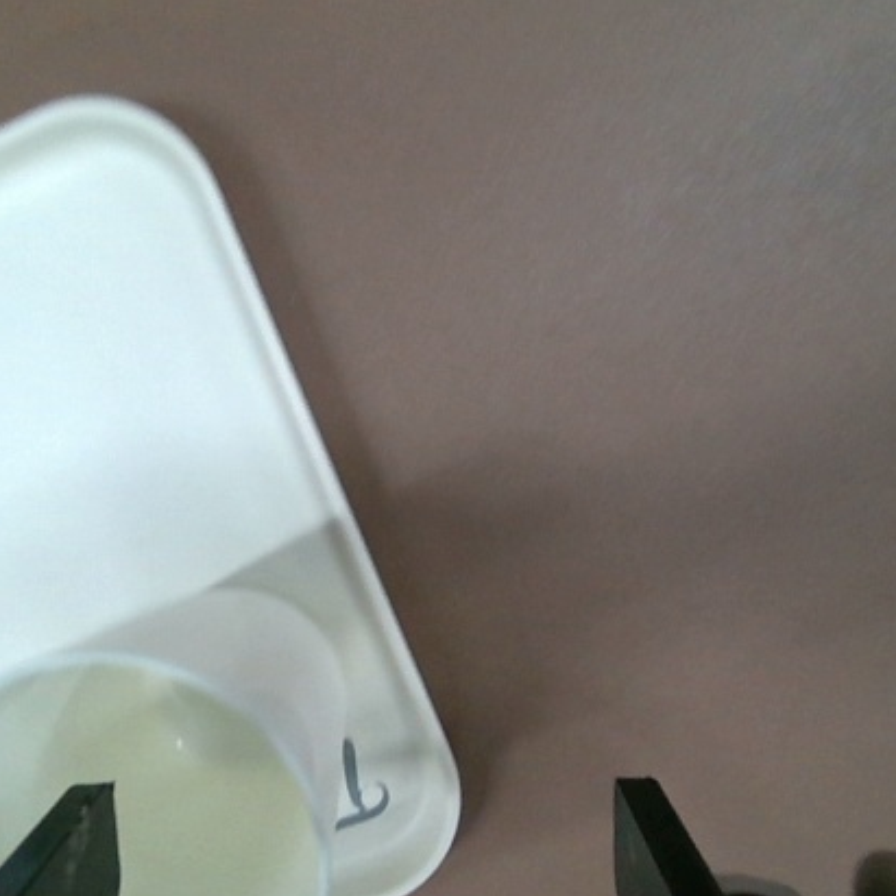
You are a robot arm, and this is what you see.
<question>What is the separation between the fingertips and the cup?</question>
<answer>55 millimeters</answer>
